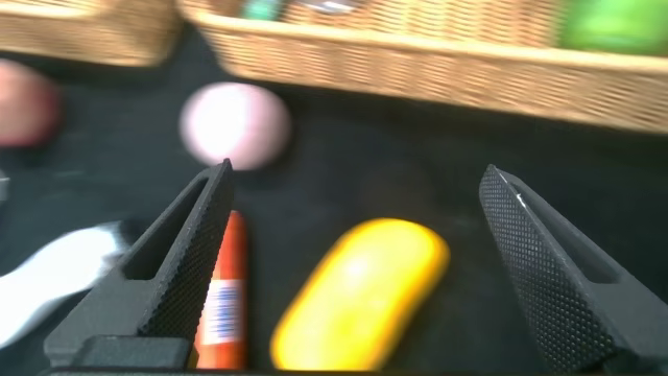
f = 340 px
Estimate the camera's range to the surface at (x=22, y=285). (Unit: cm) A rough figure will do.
~25 cm
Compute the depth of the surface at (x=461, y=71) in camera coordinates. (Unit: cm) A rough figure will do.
~22 cm
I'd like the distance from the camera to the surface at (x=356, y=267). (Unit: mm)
~193 mm
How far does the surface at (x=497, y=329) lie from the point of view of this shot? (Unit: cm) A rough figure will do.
~21 cm
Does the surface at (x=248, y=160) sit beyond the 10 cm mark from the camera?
Yes
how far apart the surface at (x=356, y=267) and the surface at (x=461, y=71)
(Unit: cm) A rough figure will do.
~14 cm
